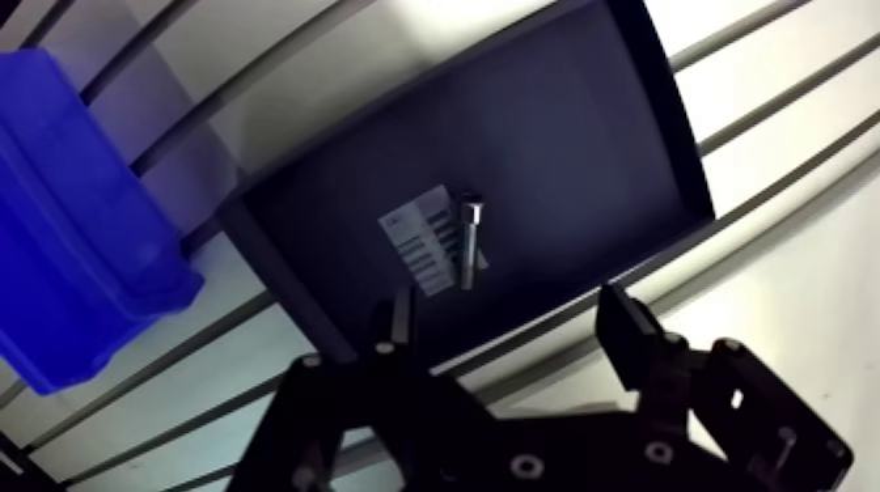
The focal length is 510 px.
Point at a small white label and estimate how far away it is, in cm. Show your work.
Location: (419, 225)
Edge pixels: (402, 259), (457, 229)
Size in the image = sqrt((457 - 402)^2 + (259 - 229)^2) = 63 px
Real size: about 3.1 cm
Depth = focal length * real size / size in the image = 510 * 3.1 / 63 = 25.1 cm
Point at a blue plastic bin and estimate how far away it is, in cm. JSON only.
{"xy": [96, 270], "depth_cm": 17.7}
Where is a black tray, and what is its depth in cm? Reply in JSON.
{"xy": [538, 123], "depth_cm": 22.4}
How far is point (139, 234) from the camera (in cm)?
21.4
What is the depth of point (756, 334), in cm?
28.1
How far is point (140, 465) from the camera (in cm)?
33.3
